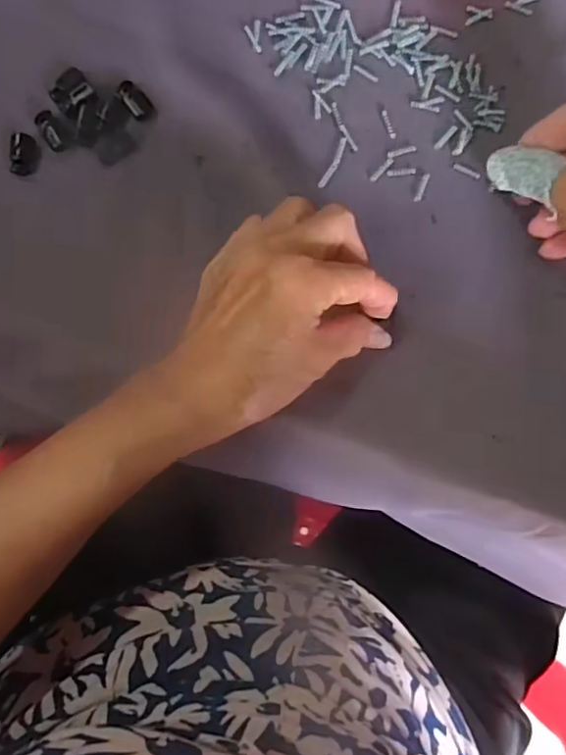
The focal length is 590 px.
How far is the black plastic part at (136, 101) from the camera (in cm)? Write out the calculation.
Edges: (122, 81), (149, 119)
Physical span ≈ 2.5 cm
Span in the image = √((149 − 122)² + (119 − 81)²) = 47 px
Distance from the camera = focal length × physical span / span in the image = 590 × 2.5 / 47 = 31.4 cm
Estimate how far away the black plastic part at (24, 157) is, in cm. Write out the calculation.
Edges: (23, 132), (23, 176)
Physical span ≈ 2.4 cm
Span in the image = 176 − 132 = 44 px
Distance from the camera = focal length × physical span / span in the image = 590 × 2.4 / 44 = 32.2 cm
